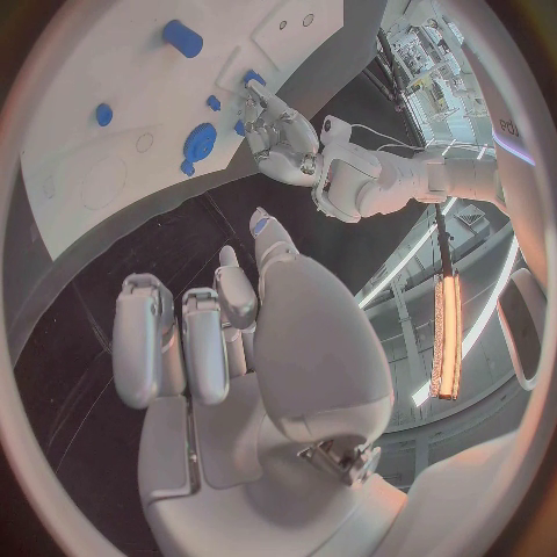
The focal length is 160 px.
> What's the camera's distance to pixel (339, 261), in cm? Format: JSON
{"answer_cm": 116.6}
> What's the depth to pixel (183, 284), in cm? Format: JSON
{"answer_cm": 70.1}
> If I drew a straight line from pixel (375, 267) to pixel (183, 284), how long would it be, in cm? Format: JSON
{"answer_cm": 141.5}
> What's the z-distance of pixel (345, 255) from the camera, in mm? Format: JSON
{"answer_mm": 1151}
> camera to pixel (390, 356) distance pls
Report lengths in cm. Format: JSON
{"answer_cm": 225.0}
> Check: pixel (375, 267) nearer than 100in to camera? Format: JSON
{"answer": true}
